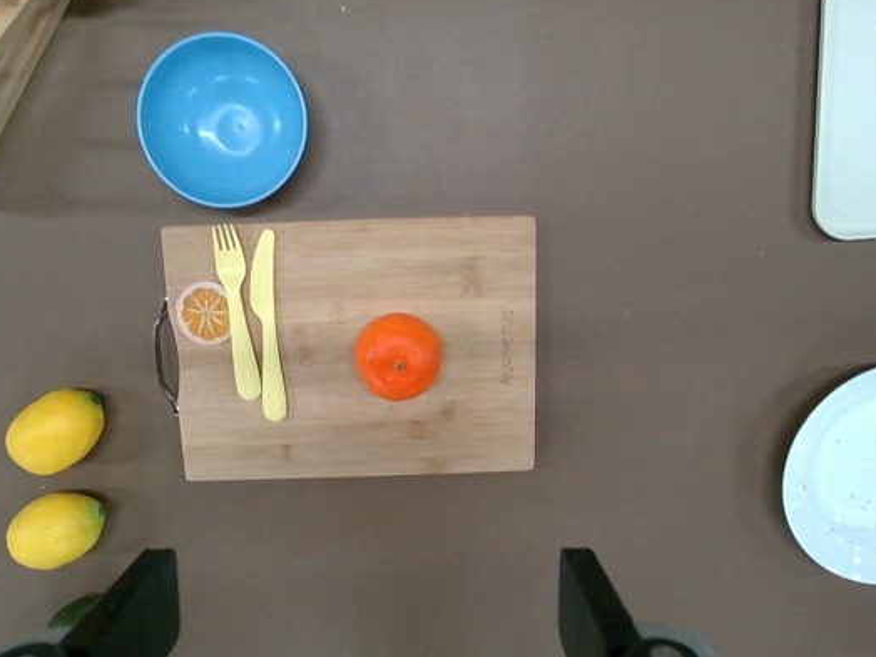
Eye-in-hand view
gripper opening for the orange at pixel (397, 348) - 7cm
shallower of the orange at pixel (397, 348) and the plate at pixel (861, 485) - the orange
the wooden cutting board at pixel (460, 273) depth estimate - 58cm
